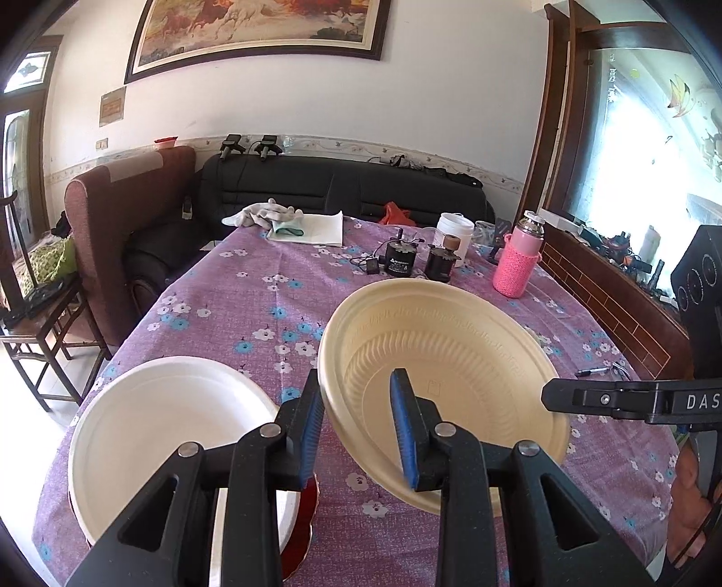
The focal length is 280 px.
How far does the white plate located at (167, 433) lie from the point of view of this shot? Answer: I'd estimate 153 millimeters.
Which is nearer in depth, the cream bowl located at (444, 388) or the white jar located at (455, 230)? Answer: The cream bowl is in front.
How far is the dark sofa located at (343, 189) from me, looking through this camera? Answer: I'd say 1456 millimeters.
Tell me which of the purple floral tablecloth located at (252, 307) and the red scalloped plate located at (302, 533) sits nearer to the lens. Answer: The red scalloped plate, by the look of it.
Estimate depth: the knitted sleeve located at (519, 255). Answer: Roughly 494 millimeters.
